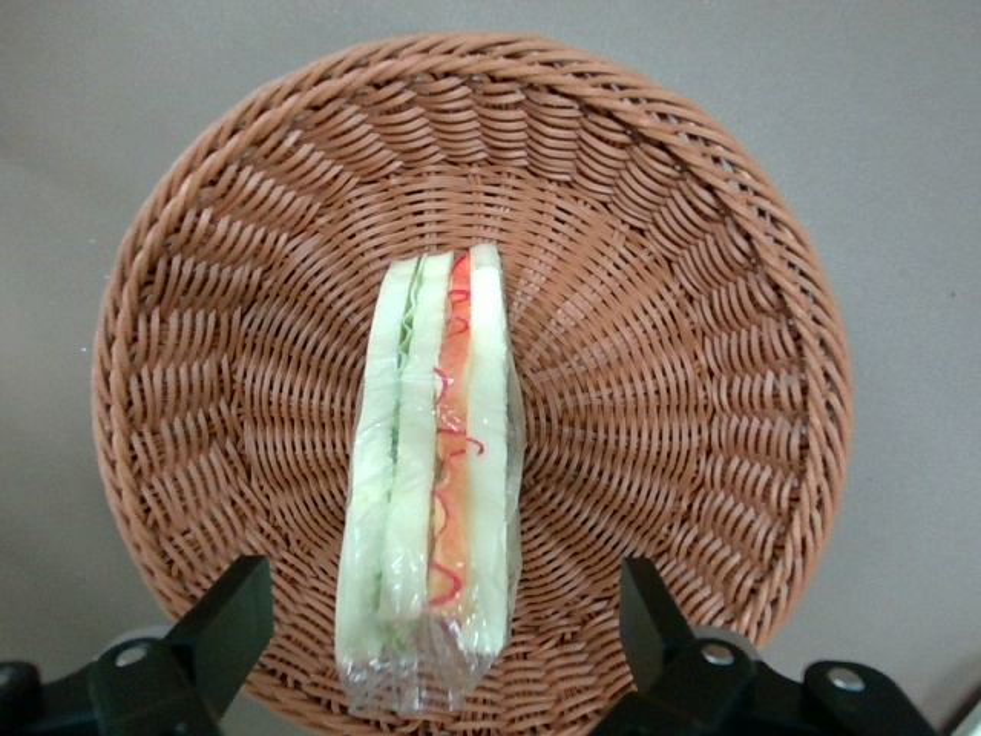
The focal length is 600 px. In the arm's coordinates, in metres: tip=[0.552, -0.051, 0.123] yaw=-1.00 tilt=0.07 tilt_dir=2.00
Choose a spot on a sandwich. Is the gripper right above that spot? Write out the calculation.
Sandwich: at (429, 489)
Where the gripper would land: (453, 555)
Error right in the image ≈ -0.008 m
Error up in the image ≈ 0.015 m
Image right, in the arm's axes = (cos(yaw), sin(yaw)) = (cos(-1.00), sin(-1.00)) = (0.540, -0.841)
Image up, in the arm's axes = (-sin(yaw), cos(yaw)) = (0.841, 0.540)
Move = error right × image right + error up × image up = -0.008 × (0.540, -0.841) + 0.015 × (0.841, 0.540) = (0.008, 0.015) m
Target = tip + move = (0.552, -0.051) + (0.008, 0.015) = (0.560, -0.036) m
Distance to move = √(0.008² + 0.015²) = 0.017 m
Lined up (within 0.02 m)? 0.017 < 0.02, so yes
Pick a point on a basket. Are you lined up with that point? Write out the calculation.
Basket: at (675, 338)
Where the gripper would land: (453, 555)
Error right in the image ≈ 0.085 m
Error up in the image ≈ 0.052 m
Image right, in the arm's axes = (cos(yaw), sin(yaw)) = (cos(-1.00), sin(-1.00)) = (0.540, -0.841)
Image up, in the arm's axes = (-sin(yaw), cos(yaw)) = (0.841, 0.540)
Move = error right × image right + error up × image up = 0.085 × (0.540, -0.841) + 0.052 × (0.841, 0.540) = (0.090, -0.043) m
Target = tip + move = (0.552, -0.051) + (0.090, -0.043) = (0.642, -0.094) m
Distance to move = √(0.090² + (-0.043)²) = 0.100 m
Lined up (within 0.02 m)? 0.100 ≥ 0.02, so no
